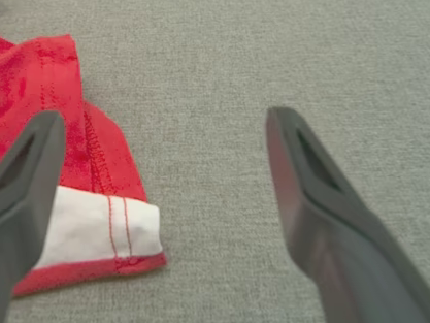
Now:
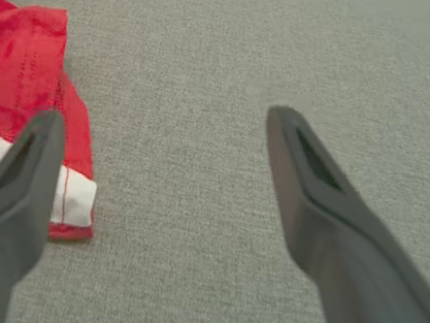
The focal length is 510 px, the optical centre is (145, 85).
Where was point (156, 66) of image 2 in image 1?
[130, 79]
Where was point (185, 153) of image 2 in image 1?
[177, 171]
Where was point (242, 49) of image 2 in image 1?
[221, 36]
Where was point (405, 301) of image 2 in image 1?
on the gripper
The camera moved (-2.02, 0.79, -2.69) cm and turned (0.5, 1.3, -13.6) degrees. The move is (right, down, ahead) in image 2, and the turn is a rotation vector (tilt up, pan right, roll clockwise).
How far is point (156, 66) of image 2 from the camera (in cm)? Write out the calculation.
Match in image 1: (130, 79)
Lens distortion: small
Without the rotation = (130, 79) rotated by (-0.5, -1.3, 13.6) degrees = (120, 79)
Disparity in x = 120 - 156 = -36 px
Pixels from centre = 120 - 145 = -25 px
Depth = (focal length × move right - pixels from centre × move ahead) / disparity = (510 × (-2.02) - (-25) × (-2.69)) / (-36) = (-1030.2 - 67.25) / (-36) = -1097.45 / (-36) = 30.5 cm
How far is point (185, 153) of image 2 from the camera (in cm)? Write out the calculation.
Match in image 1: (177, 171)
Lens distortion: small
Without the rotation = (177, 171) rotated by (-0.5, -1.3, 13.6) degrees = (144, 179)
Disparity in x = 144 - 185 = -41 px
Pixels from centre = 144 - 145 = -1 px
Depth = (focal length × move right - pixels from centre × move ahead) / disparity = (510 × (-2.02) - (-1) × (-2.69)) / (-41) = (-1030.2 - 2.69) / (-41) = -1032.89 / (-41) = 25.2 cm
